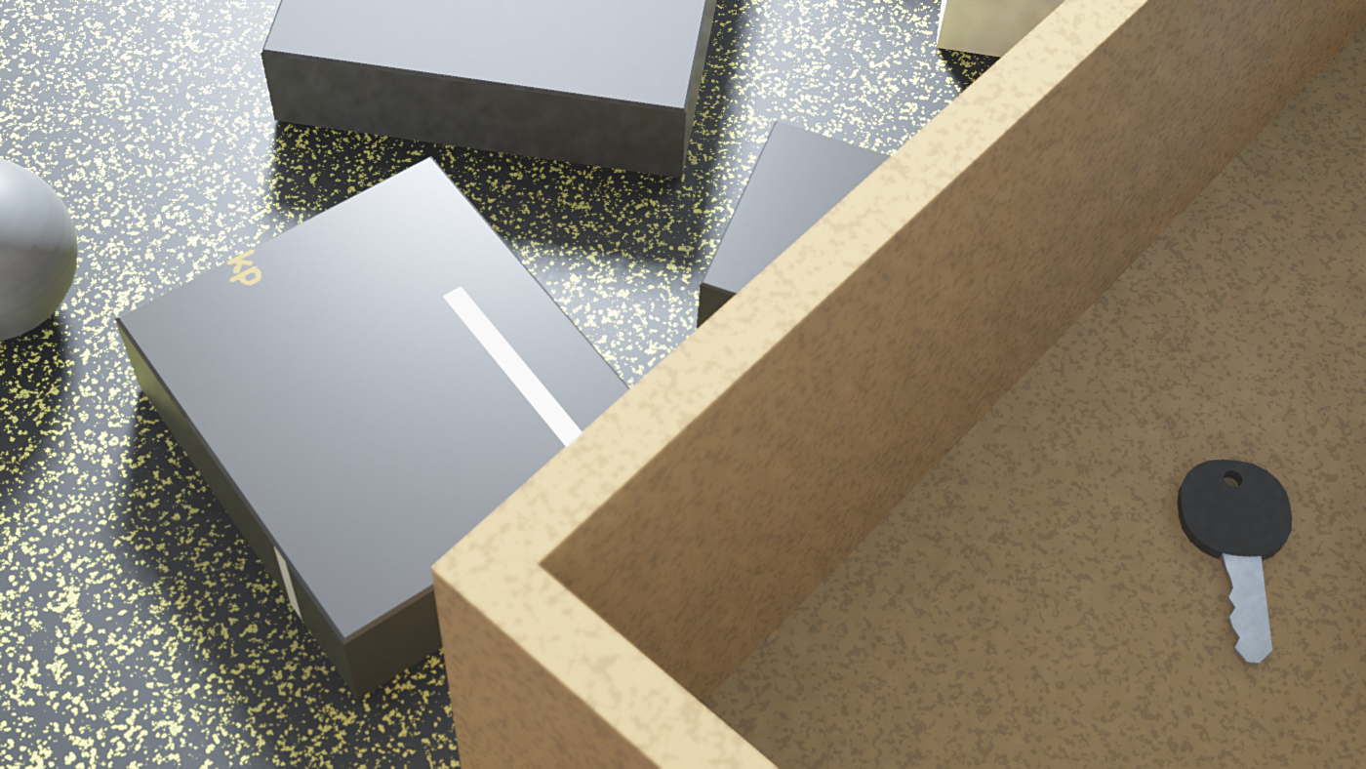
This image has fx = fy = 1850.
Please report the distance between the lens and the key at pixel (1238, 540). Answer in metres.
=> 0.387 m
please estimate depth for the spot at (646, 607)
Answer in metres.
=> 0.298 m
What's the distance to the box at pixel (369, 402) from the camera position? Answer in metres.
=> 0.372 m
